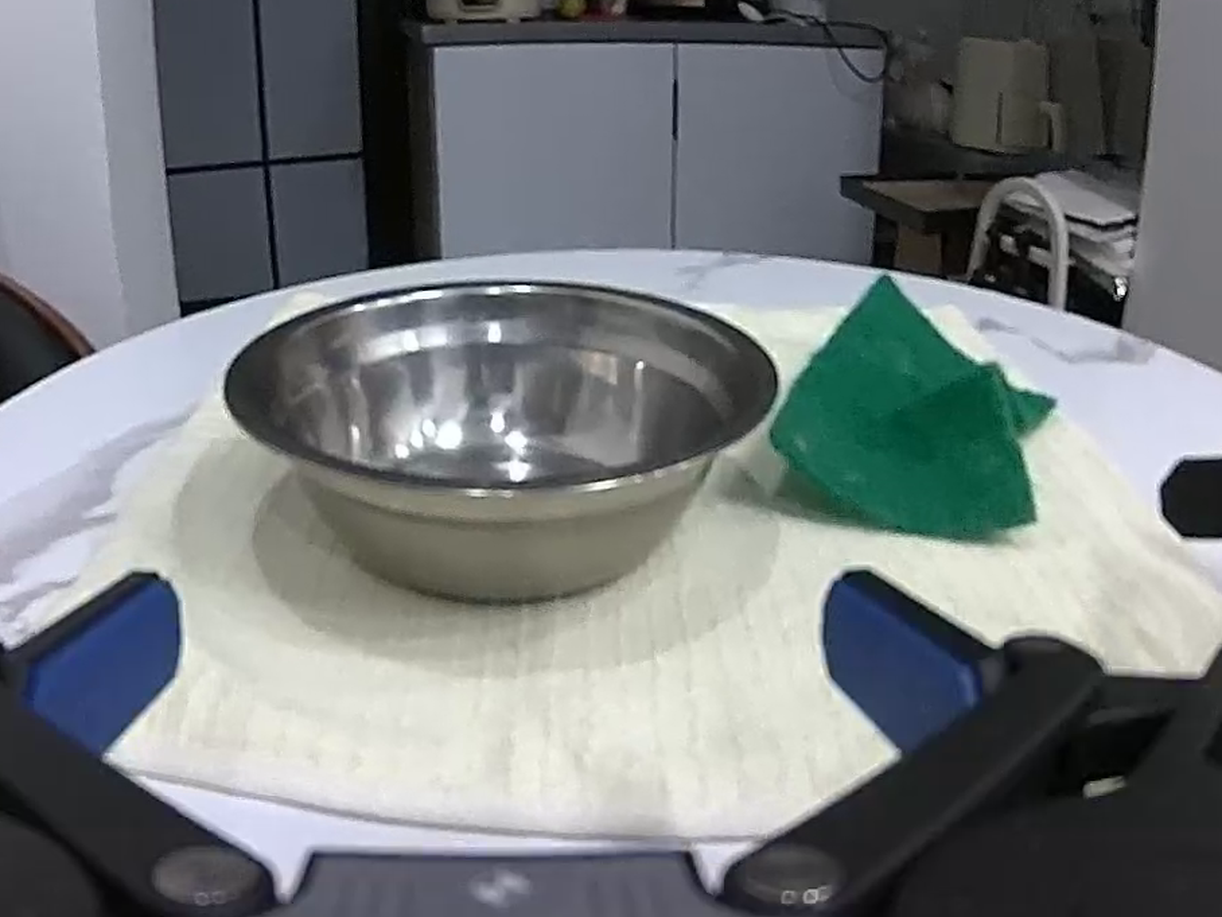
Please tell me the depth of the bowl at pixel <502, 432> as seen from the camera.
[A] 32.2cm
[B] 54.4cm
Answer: A
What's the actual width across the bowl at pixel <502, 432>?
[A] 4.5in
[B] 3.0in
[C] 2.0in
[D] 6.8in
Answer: A
